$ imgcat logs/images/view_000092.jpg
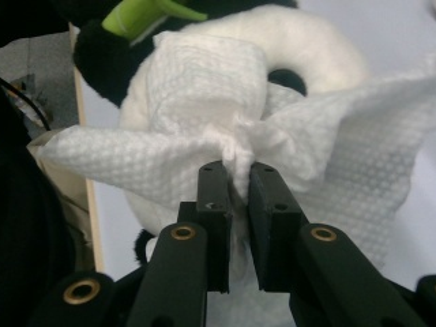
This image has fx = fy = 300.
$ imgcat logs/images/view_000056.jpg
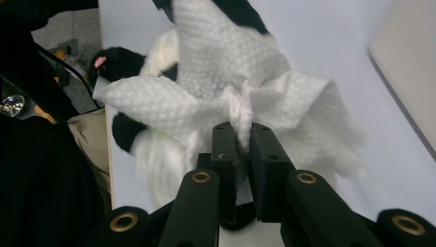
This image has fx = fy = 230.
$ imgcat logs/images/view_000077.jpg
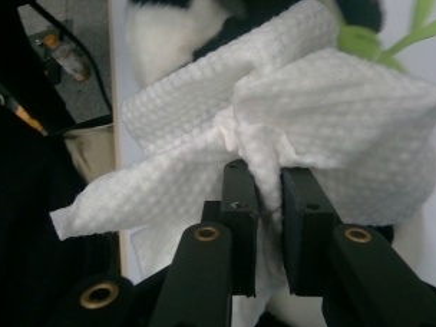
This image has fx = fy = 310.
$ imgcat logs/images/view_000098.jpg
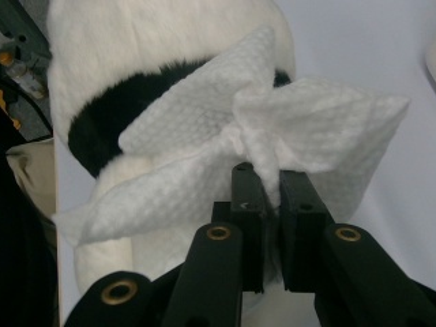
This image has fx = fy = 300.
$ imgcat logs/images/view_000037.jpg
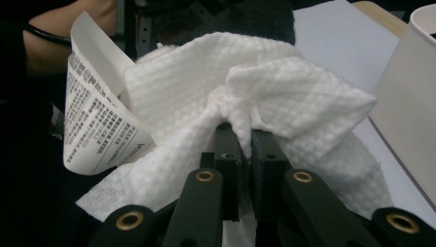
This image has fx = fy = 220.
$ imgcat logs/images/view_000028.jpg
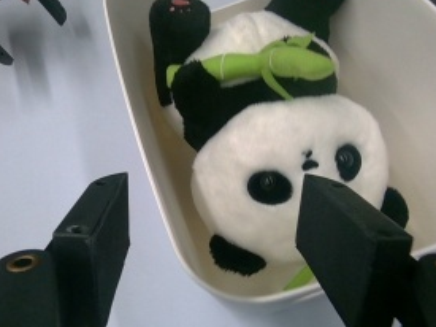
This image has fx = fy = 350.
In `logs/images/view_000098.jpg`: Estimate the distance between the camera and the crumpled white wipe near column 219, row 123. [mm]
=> Measured from the camera, the crumpled white wipe near column 219, row 123 is 111 mm away.
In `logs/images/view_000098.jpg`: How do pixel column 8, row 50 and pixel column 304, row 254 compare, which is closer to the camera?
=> Weighing pixel column 8, row 50 against pixel column 304, row 254 for camera distance, the nearer is pixel column 304, row 254.
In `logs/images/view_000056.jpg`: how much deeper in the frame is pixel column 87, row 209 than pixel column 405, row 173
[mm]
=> The front-to-back separation from pixel column 405, row 173 back to pixel column 87, row 209 is 106 mm.
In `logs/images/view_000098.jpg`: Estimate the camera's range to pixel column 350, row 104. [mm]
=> Pixel column 350, row 104 lies at roughly 90 mm from the camera.
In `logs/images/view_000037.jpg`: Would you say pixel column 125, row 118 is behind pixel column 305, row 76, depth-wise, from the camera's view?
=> Yep.
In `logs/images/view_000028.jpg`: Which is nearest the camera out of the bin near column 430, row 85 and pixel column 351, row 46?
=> Of the two, the bin near column 430, row 85 and pixel column 351, row 46, the one nearest the camera is the bin near column 430, row 85.
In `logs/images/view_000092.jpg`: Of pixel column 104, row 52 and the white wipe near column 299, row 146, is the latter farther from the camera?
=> Nope.
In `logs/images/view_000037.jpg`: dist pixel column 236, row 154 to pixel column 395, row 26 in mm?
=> The Euclidean distance from pixel column 236, row 154 to pixel column 395, row 26 measures 603 mm.
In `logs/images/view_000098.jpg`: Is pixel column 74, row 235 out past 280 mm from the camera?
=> Nope.
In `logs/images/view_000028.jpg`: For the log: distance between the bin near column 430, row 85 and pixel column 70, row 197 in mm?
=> A string stretched from the bin near column 430, row 85 to pixel column 70, row 197 would measure 315 mm.
